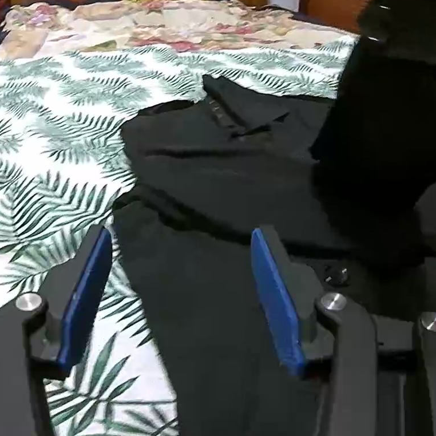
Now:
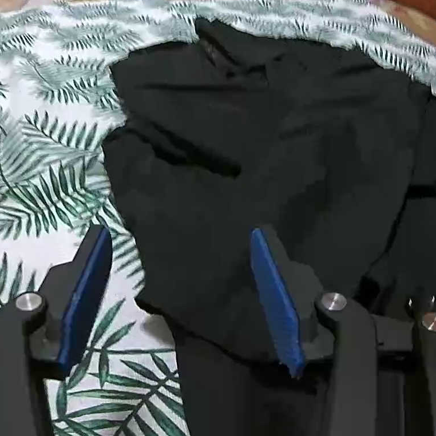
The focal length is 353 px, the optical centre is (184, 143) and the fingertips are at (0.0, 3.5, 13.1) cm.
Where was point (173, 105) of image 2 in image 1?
[177, 171]
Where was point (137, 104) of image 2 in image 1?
[143, 169]
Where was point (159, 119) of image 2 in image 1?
[164, 185]
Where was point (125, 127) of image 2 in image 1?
[132, 193]
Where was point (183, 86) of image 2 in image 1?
[187, 151]
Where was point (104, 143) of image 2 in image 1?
[112, 207]
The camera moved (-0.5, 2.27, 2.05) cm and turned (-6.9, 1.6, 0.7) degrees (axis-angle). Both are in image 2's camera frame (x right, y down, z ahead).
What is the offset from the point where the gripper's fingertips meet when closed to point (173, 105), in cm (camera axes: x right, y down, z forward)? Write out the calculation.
In image 1: (177, 171)
Lens distortion: small
With the camera's turn undone = (177, 171) rotated by (6.9, -1.6, -0.7) degrees = (167, 129)
Parallax in y = 129 − 105 = 24 px
Pixels from centre = 129 − 143 = -14 px
Depth = (focal length × move down − pixels from centre × move ahead) / parallax = (353 × 2.27 − (-14) × 2.05) / 24 = (801.31 − (-28.7)) / 24 = 830.01 / 24 = 34.6 cm
Right of the camera = (x − centre x) × depth / focal length = (173 − 184) × 34.6 / 353 = -1.1 cm
Down from the camera = (y − centre y) × depth / focal length = (105 − 143) × 34.6 / 353 = -3.7 cm
From the fingertips = (right, down, depth) − fingertips = (-1.1, -3.7, 34.6) − (0.0, 3.5, 13.1) = (-1.1, -7.2, 21.5) cm
Between the fingers? no
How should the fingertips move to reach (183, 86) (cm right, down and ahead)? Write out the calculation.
In image 1: (187, 151)
Lens distortion: too large to triangulate
Depth ≈ 38.2 cm
Right of the camera = (x − centre x) × depth / focal length = (183 − 184) × 38.2 / 353 = -0.1 cm
Down from the camera = (y − centre y) × depth / focal length = (86 − 143) × 38.2 / 353 = -6.2 cm
From the fingertips = (right, down, depth) − fingertips = (-0.1, -6.2, 38.2) − (0.0, 3.5, 13.1) = (-0.1, -9.7, 25.1) cm
Between the fingers? no
